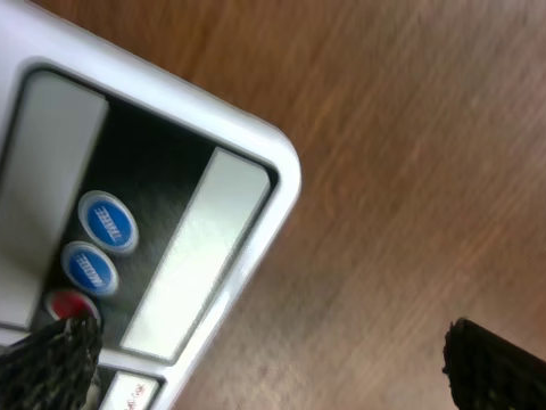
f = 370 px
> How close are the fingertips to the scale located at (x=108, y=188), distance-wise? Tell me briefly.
The Euclidean distance from the gripper fingertips to the scale located at (x=108, y=188) is 5.4 cm.
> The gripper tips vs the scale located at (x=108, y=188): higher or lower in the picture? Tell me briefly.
In the picture, the gripper tips appear lower than the scale located at (x=108, y=188).
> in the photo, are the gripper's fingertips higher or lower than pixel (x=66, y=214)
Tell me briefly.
In the photo, the gripper's fingertips appear lower than pixel (x=66, y=214).
